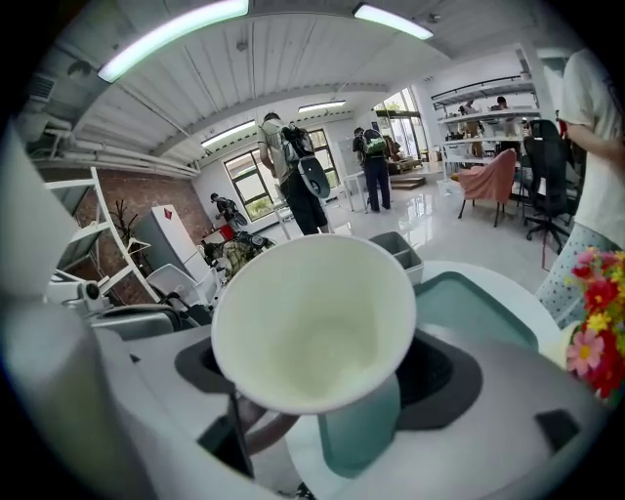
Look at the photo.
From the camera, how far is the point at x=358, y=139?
2.08 m
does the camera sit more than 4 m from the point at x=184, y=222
nope
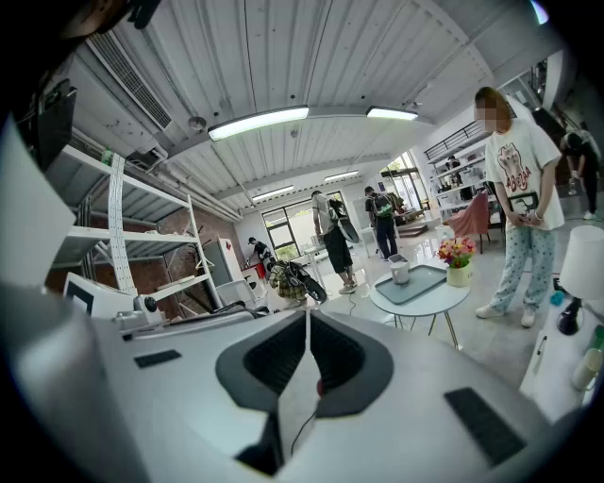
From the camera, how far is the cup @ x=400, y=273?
0.61 m
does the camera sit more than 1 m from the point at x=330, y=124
yep
